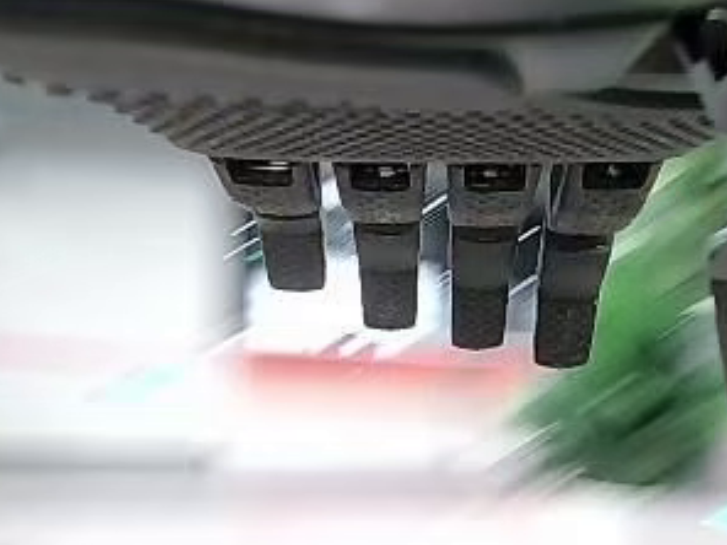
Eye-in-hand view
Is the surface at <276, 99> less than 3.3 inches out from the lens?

yes

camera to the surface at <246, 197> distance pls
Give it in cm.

13.0 centimetres.

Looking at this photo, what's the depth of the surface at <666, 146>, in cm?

Roughly 7.0 centimetres.

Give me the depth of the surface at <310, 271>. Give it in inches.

About 6.7 inches from the camera.

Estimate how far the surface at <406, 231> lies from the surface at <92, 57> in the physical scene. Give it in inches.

roughly 3.8 inches

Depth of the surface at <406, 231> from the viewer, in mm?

151 millimetres or so.

